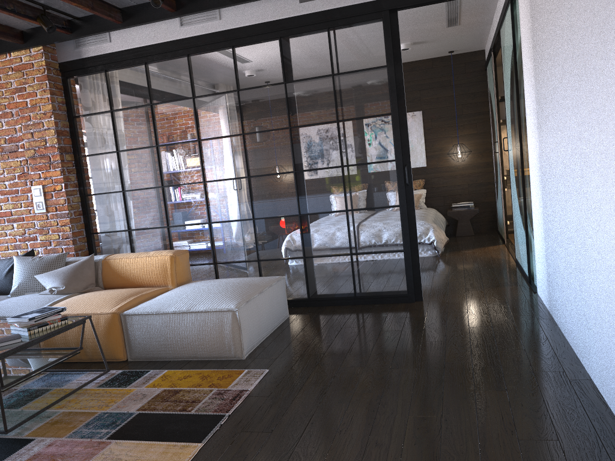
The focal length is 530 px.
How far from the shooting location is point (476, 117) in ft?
26.5

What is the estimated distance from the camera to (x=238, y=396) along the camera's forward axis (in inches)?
112

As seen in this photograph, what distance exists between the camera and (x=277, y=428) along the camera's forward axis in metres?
2.45

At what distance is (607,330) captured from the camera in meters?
2.25

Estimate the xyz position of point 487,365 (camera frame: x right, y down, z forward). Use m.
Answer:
(0.99, 0.72, 2.92)

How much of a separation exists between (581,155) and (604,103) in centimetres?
48

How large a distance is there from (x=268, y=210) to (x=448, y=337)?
196 centimetres

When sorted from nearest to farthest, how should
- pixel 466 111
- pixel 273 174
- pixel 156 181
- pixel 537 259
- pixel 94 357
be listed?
pixel 94 357
pixel 537 259
pixel 273 174
pixel 156 181
pixel 466 111

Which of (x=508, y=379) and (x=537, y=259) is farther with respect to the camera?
(x=537, y=259)

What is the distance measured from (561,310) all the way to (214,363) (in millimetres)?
2215

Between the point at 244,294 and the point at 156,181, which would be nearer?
the point at 244,294

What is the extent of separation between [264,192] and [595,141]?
2.93 m

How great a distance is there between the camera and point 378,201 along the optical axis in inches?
174

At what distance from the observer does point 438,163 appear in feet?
27.3

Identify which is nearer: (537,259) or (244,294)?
(244,294)

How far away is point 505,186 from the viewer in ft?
25.0

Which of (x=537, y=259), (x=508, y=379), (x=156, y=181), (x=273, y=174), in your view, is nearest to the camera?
(x=508, y=379)

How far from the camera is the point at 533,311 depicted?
12.6 feet

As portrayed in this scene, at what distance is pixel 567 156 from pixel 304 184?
2266mm

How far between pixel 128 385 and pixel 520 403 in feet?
7.22

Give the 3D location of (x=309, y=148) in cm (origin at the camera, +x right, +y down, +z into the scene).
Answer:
(2, -72, 452)

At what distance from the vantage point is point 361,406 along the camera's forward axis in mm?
2595

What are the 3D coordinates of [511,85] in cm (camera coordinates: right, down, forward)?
(186, -136, 486)
